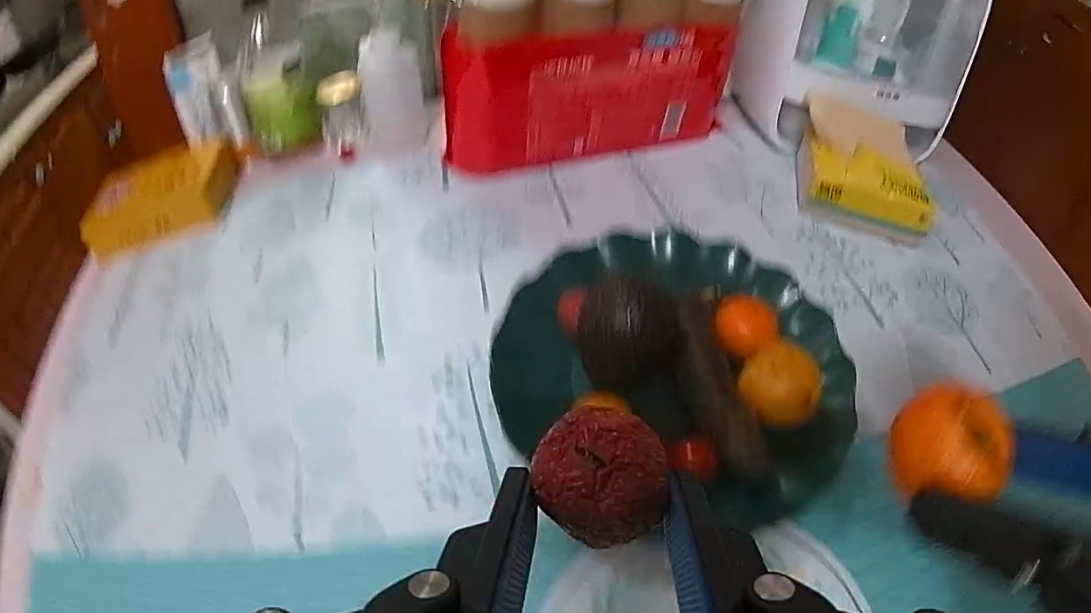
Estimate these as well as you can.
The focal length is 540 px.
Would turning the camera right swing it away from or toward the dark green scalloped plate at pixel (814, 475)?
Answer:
toward
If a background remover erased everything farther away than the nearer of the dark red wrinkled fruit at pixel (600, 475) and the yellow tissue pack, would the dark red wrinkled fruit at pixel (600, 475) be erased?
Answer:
no
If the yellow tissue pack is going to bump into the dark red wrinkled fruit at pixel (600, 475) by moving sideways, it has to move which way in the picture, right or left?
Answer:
left
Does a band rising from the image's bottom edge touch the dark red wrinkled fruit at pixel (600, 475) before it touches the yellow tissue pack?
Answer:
yes
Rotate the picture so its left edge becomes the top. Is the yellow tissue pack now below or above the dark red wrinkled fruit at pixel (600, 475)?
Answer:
below
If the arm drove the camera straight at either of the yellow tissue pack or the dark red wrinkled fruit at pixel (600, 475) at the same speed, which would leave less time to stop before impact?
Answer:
the dark red wrinkled fruit
